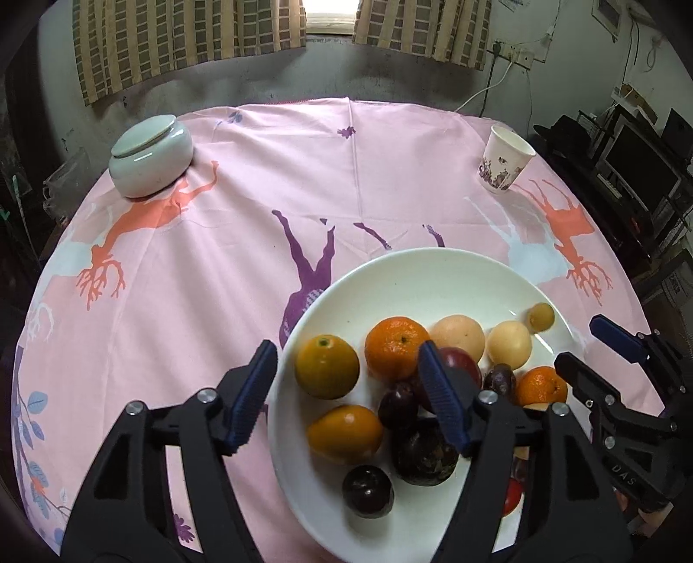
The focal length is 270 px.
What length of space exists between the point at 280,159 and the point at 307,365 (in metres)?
0.284

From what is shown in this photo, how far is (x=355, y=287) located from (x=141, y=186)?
32.1 cm

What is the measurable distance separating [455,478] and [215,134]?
54.8cm

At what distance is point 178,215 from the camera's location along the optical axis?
0.845 feet

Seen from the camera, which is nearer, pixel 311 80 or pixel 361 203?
pixel 361 203

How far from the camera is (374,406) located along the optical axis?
0.165 m

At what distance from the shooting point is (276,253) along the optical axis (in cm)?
23.9

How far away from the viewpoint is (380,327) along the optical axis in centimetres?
16.9

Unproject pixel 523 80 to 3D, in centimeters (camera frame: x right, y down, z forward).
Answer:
(76.8, -84.3, 72.3)

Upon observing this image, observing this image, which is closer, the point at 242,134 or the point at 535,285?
the point at 535,285

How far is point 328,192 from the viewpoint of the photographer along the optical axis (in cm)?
29.7

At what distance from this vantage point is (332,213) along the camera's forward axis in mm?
276

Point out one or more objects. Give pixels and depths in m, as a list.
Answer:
- lidded pale ceramic jar [149,155]: 0.248 m
- orange mandarin [396,352]: 0.156 m
- yellow-orange citrus [327,365]: 0.143 m
- printed paper cup [502,158]: 0.286 m
- white plate [389,269]: 0.201 m
- small blurred yellow-green fruit [541,315]: 0.181 m

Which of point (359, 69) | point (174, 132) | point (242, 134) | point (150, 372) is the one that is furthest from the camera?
point (359, 69)

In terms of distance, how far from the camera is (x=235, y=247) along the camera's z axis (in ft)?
0.793

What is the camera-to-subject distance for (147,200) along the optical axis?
0.284 m

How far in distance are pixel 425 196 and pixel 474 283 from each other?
5.53 inches

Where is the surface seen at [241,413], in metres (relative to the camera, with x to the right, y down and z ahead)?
(-0.034, 0.045, 0.074)
